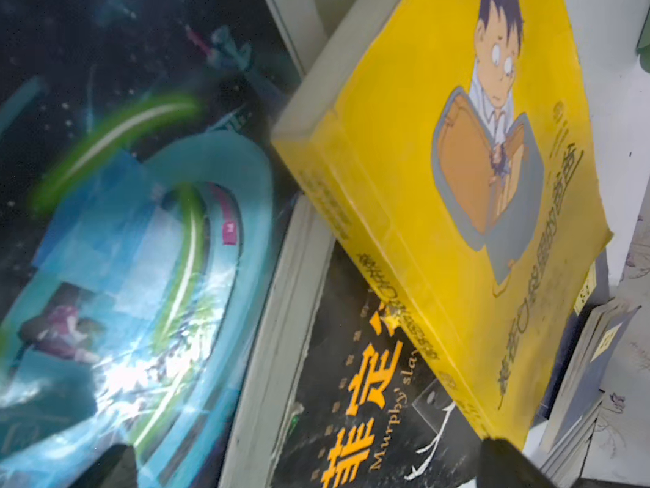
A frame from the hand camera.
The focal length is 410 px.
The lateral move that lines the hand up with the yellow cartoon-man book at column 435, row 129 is 3.7 centimeters right.
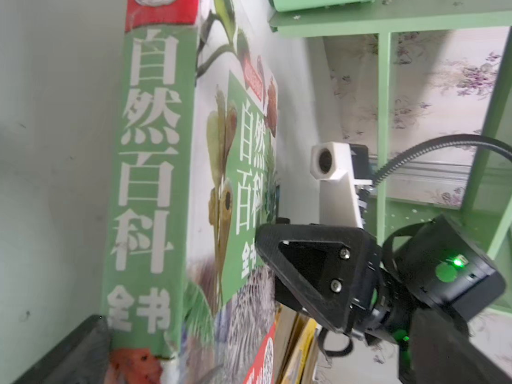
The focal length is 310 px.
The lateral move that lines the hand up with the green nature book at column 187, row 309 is 2.3 centimeters left.
